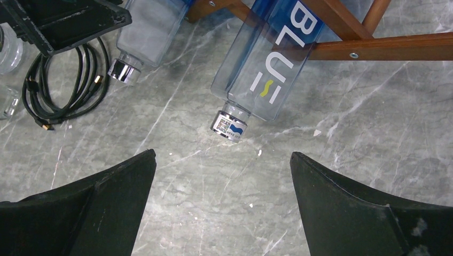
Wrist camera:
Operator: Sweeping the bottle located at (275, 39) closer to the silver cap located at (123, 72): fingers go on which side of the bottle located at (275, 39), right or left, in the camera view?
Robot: Right
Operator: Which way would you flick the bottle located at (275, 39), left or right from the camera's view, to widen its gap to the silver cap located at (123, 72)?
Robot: Right
